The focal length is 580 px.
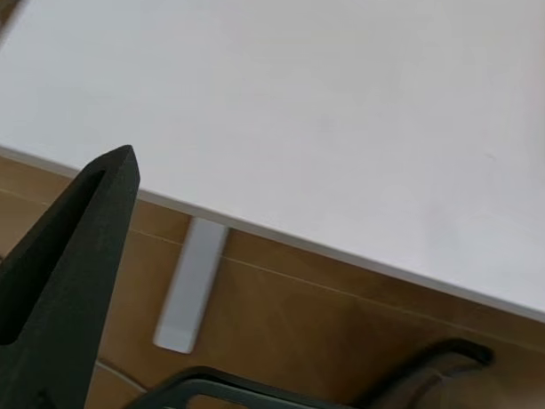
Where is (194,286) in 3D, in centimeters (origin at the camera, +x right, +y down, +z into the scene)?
(-13.2, 14.1, 101.0)

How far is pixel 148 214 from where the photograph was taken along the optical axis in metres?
1.061

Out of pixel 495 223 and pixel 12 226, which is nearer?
pixel 495 223

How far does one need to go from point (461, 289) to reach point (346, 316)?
0.706m

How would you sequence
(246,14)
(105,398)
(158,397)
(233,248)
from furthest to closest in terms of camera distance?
(233,248)
(105,398)
(246,14)
(158,397)

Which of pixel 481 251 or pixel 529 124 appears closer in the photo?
pixel 481 251

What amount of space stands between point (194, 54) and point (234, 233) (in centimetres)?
70.3

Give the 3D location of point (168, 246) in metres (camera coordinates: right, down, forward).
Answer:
(-0.182, 0.074, 1.045)

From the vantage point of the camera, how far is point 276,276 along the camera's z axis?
104.4 cm

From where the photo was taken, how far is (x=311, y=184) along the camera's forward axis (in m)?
0.354

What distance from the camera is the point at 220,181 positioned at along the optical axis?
0.345 meters

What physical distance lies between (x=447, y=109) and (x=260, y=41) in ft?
0.450

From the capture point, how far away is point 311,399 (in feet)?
1.036

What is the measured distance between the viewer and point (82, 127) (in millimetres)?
344

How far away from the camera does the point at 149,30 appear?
375 mm

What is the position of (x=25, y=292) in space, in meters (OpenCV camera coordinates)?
(-0.036, 0.013, 0.087)

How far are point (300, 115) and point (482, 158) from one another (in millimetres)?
128

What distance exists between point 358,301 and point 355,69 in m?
0.720

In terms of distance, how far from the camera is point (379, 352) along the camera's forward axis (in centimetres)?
102.2

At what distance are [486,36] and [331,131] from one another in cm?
15.8

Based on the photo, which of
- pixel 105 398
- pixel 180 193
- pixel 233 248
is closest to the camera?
pixel 180 193

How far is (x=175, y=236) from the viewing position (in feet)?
3.456

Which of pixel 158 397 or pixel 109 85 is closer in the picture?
pixel 158 397
